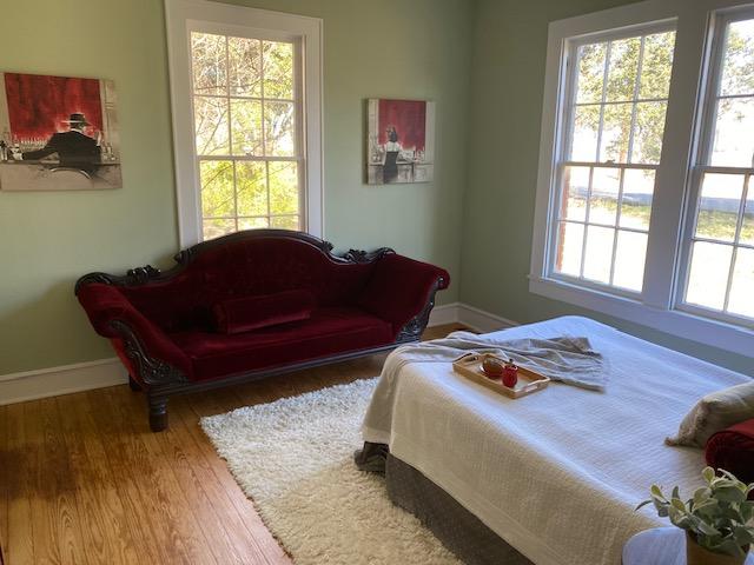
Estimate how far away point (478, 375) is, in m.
2.29
